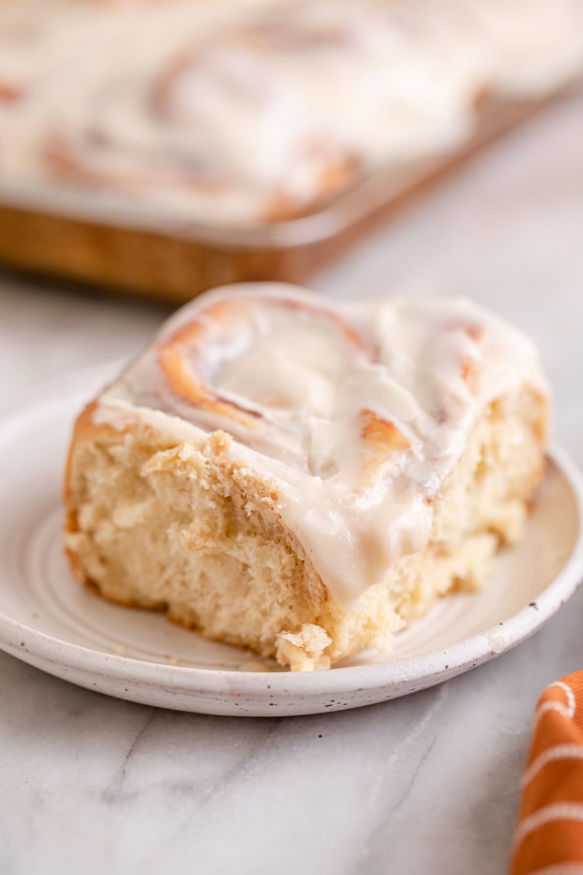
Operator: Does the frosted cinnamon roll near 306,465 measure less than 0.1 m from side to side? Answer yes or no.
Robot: Yes.
